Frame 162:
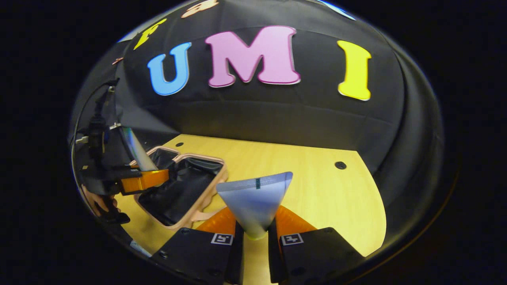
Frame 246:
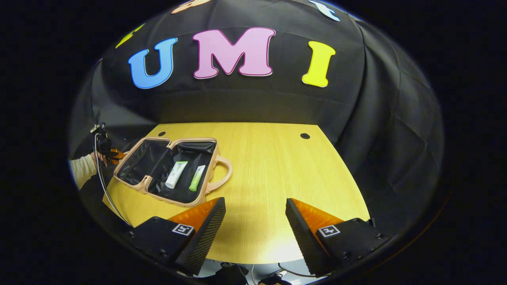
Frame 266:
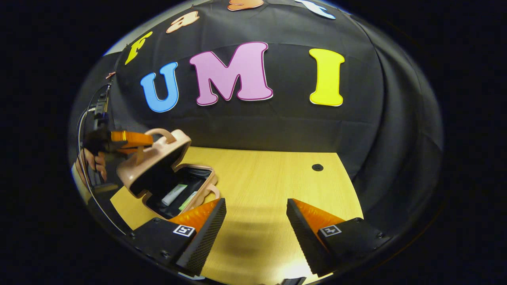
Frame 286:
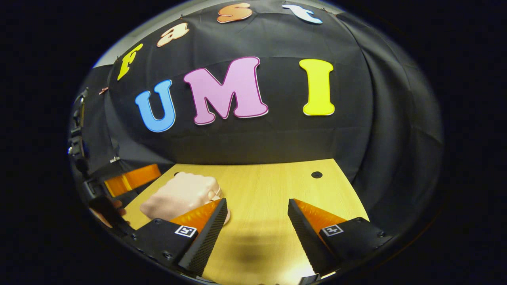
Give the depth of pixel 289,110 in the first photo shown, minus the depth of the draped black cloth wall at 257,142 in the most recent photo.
-5.9 inches
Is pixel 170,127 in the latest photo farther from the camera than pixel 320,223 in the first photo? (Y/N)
Y
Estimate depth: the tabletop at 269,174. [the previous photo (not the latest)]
21.1 inches
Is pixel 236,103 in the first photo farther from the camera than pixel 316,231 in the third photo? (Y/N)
Y
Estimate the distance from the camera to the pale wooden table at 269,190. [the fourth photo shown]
20.6 inches
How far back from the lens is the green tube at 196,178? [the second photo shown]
15.5 inches
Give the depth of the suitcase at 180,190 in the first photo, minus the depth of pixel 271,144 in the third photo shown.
-11.9 inches
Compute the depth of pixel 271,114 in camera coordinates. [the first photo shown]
20.2 inches
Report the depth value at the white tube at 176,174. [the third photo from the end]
15.4 inches
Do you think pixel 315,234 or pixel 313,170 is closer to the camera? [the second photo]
Pixel 315,234
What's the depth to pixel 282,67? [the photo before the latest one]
16.0 inches
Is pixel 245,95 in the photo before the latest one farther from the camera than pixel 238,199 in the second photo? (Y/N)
Y
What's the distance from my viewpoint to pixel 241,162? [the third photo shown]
25.0 inches
